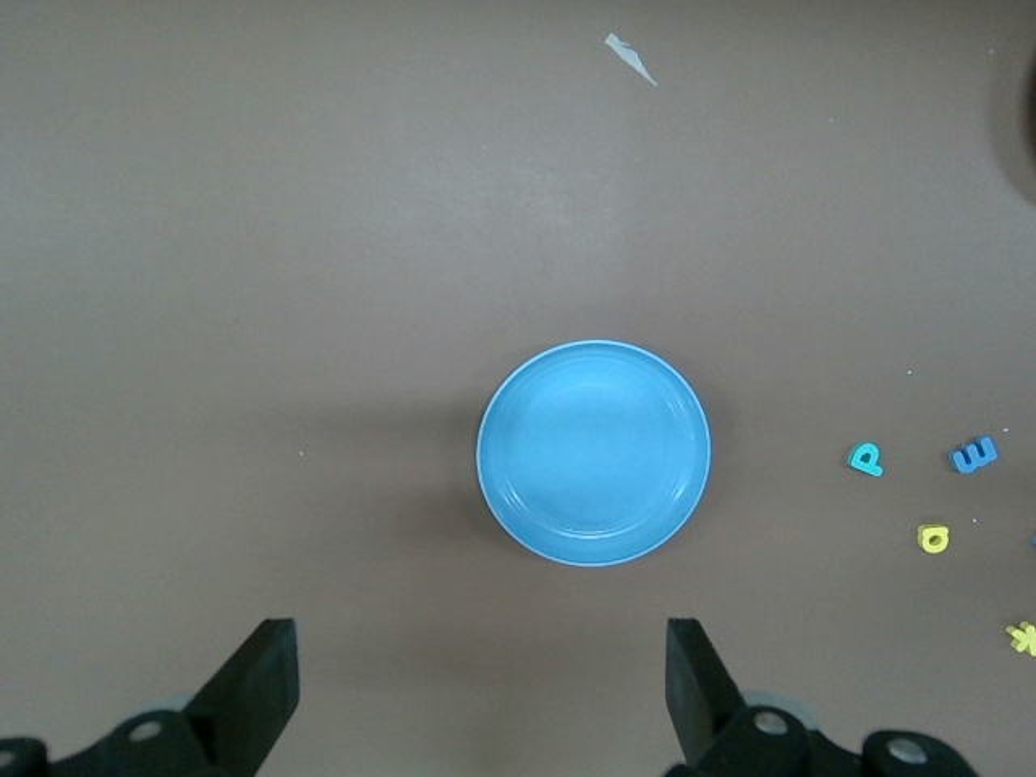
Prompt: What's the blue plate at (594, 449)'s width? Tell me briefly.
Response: To fit around the blue plate at (594, 449), the fingers should spread 19.6 centimetres.

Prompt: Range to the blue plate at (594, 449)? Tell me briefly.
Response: From the lens, the blue plate at (594, 449) is about 54.4 centimetres away.

